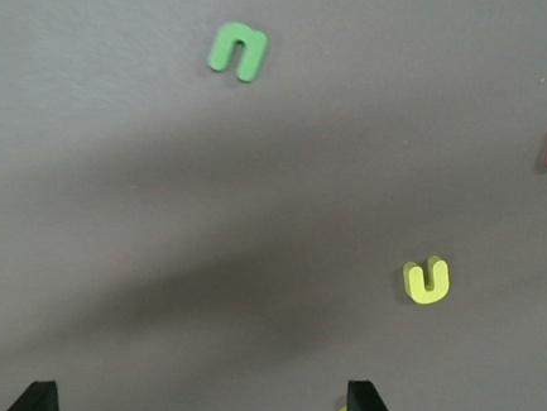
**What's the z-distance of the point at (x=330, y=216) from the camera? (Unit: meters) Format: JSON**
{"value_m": 0.266}

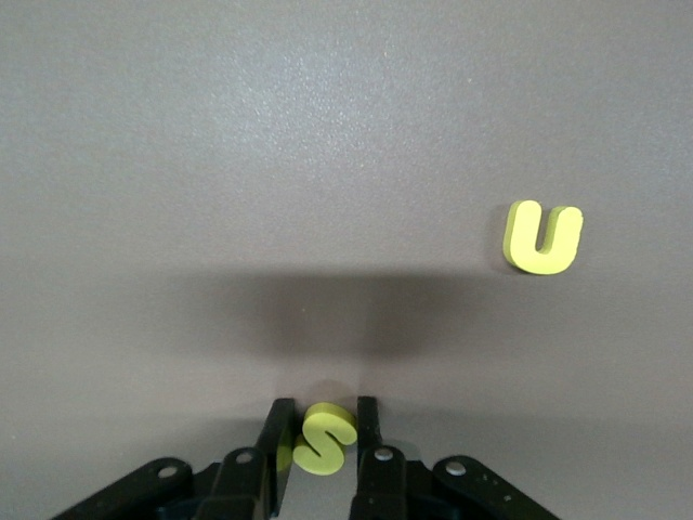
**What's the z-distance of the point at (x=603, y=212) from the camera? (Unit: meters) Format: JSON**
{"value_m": 0.146}

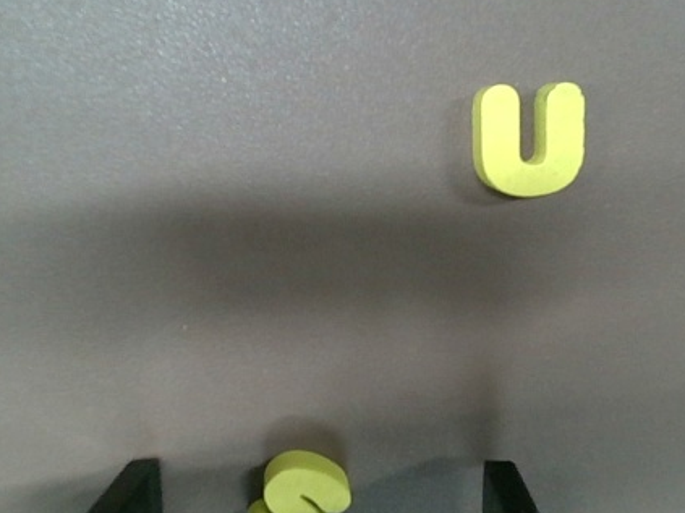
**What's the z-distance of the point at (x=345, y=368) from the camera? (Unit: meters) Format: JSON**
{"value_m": 0.147}

